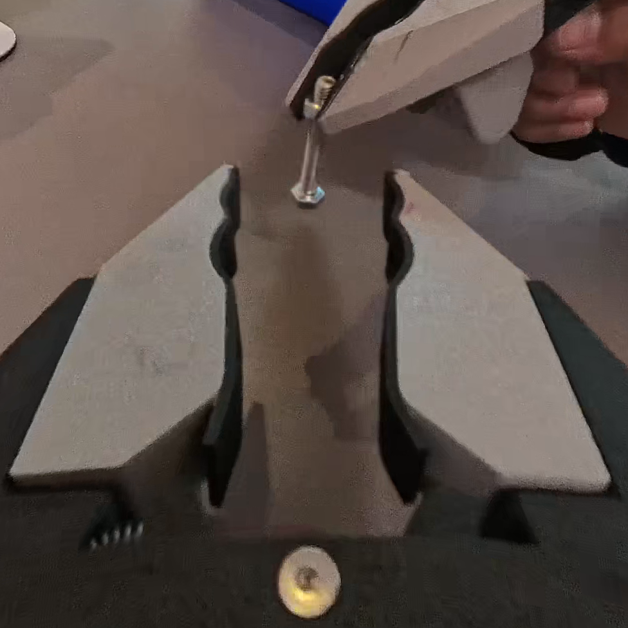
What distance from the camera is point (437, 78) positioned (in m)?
0.128

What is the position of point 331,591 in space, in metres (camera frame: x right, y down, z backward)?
(0.002, 0.026, -0.056)

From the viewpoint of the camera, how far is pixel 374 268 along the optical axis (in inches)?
9.27

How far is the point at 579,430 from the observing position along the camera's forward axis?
7.2 cm

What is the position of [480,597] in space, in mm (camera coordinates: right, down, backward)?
(16, 26, -55)

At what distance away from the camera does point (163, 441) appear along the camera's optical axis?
0.071 metres

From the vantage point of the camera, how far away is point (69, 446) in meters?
0.070

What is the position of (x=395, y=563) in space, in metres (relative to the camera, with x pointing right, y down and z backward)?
(0.008, 0.023, -0.057)

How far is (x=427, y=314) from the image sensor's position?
0.286 feet

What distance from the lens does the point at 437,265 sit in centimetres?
9.6

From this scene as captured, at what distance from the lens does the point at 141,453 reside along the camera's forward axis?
69 millimetres

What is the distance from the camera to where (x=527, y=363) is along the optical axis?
8.0 centimetres
